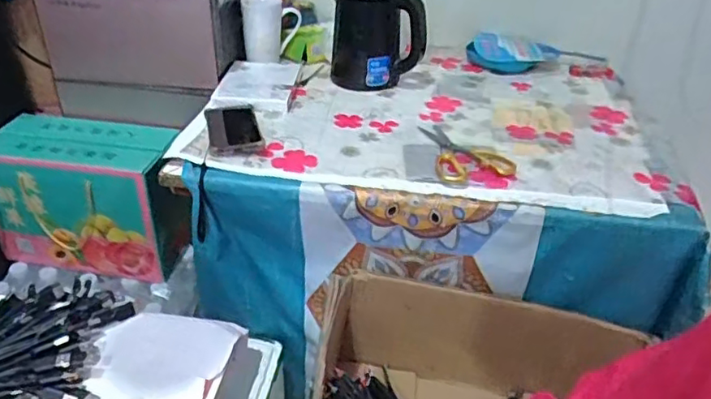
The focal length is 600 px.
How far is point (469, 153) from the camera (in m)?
0.889
